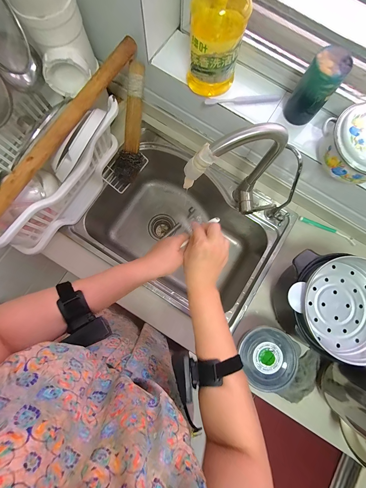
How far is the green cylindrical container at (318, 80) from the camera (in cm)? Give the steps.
Edges: (342, 48), (289, 123)
Actual size parallel to the image plane ≈ 19.5 cm
Size in the image = √((342 - 289)² + (123 - 48)²) = 92 px
Focal length ≈ 220 px
Distance from the camera = focal length · actual size / size in the image = 220 · 19.5 / 92 = 46.6 cm
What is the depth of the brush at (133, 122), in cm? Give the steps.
Edges: (144, 65), (125, 185)
Actual size parallel to the image plane ≈ 33.9 cm
Size in the image = √((144 - 125)² + (185 - 65)²) = 121 px
Distance from the camera = focal length · actual size / size in the image = 220 · 33.9 / 121 = 61.6 cm
